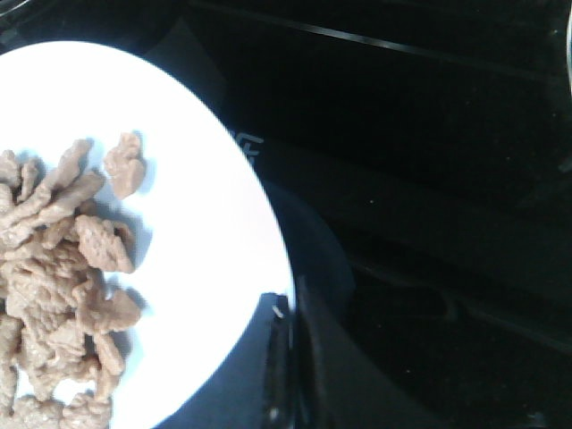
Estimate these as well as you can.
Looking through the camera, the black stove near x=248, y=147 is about twenty-one centimetres away.
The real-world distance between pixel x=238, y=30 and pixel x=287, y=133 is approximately six centimetres.
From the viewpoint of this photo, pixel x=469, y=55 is nineteen centimetres away.
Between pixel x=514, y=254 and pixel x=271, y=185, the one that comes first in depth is pixel x=514, y=254.
